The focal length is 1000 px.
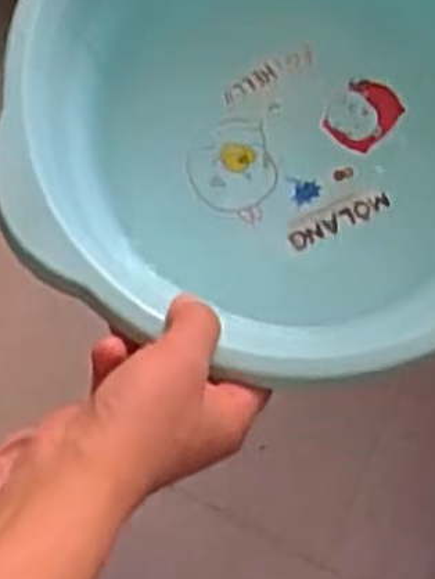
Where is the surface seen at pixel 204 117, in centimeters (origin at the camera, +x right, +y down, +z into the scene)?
(-0.8, -10.1, 58.4)

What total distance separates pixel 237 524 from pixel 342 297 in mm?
680

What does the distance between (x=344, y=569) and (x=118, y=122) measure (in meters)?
0.733

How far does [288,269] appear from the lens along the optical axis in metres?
0.549

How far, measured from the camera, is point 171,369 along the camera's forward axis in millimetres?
406

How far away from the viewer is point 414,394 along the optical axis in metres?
1.318

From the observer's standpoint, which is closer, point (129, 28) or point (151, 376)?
point (151, 376)

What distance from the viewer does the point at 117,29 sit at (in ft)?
1.817

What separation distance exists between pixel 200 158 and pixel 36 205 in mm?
128

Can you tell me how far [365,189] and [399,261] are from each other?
0.160ft

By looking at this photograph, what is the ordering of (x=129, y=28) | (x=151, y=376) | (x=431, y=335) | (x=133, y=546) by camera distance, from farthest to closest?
(x=133, y=546), (x=129, y=28), (x=431, y=335), (x=151, y=376)

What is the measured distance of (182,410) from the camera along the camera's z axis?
1.329 feet

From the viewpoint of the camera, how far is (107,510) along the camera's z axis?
1.219 feet

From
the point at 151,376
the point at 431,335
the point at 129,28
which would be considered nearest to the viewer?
the point at 151,376

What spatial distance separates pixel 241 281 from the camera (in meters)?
0.541

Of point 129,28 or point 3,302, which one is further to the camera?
point 3,302

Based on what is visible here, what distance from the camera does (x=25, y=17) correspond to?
0.489 metres

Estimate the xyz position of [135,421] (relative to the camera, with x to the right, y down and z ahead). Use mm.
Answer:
(-31, 50, 393)

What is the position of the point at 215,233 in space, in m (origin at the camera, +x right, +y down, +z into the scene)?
(-0.001, -0.031, 0.558)

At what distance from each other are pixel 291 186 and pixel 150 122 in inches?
3.47

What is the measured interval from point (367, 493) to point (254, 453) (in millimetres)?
140

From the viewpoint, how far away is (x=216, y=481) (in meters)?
1.176
